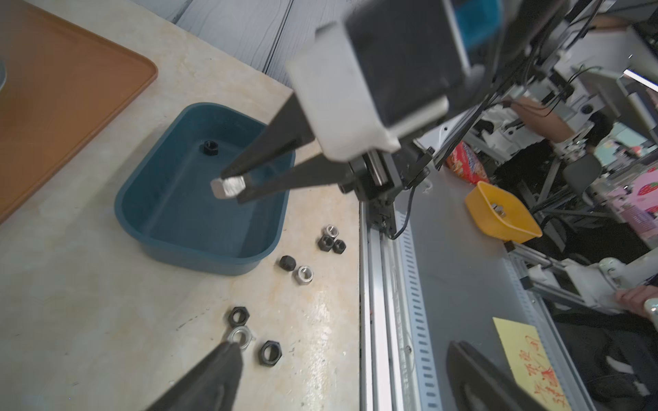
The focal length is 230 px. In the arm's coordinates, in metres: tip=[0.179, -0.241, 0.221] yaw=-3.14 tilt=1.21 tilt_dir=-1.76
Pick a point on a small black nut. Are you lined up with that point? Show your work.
Small black nut: at (325, 243)
Spot straight below the gripper: (248, 393)
Error right in the image: about 0.080 m
Error up in the image: about 0.196 m
Image right, in the arm's axes = (cos(yaw), sin(yaw)) = (cos(-3.14), sin(-3.14)) = (-1.000, -0.002)
Image up, in the arm's axes = (-sin(yaw), cos(yaw)) = (0.002, -1.000)
Move = error right * image right + error up * image up = 0.080 * (-1.000, -0.002) + 0.196 * (0.002, -1.000) = (-0.080, -0.196) m
New position = tip + move = (0.179, -0.241) + (-0.080, -0.196) = (0.099, -0.437) m
Length of the move = sqrt((-0.080)^2 + (-0.196)^2) = 0.212 m
Lined up (within 0.02 m)? 0.212 >= 0.02, so no
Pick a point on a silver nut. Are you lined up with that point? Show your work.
Silver nut: at (305, 273)
Spot straight below the gripper: (248, 393)
Error right in the image: about 0.049 m
Error up in the image: about 0.138 m
Image right, in the arm's axes = (cos(yaw), sin(yaw)) = (cos(-3.14), sin(-3.14)) = (-1.000, -0.002)
Image up, in the arm's axes = (-sin(yaw), cos(yaw)) = (0.002, -1.000)
Move = error right * image right + error up * image up = 0.049 * (-1.000, -0.002) + 0.138 * (0.002, -1.000) = (-0.049, -0.138) m
New position = tip + move = (0.179, -0.241) + (-0.049, -0.138) = (0.130, -0.379) m
Length of the move = sqrt((-0.049)^2 + (-0.138)^2) = 0.146 m
Lined up (within 0.02 m)? 0.146 >= 0.02, so no
